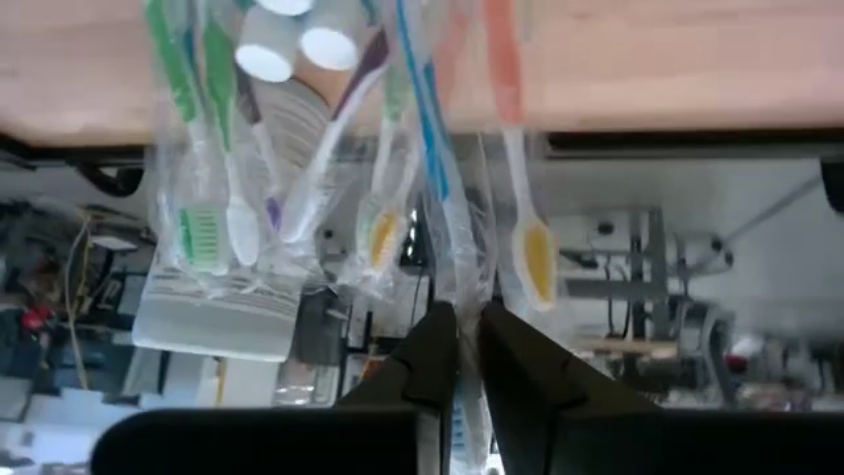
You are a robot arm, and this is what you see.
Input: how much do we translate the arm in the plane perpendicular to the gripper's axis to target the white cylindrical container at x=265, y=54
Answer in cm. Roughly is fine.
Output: 7 cm to the left and 7 cm up
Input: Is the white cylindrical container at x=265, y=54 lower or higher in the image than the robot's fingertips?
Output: higher
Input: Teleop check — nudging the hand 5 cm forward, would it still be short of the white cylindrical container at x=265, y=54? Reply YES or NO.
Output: YES
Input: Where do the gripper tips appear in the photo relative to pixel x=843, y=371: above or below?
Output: above
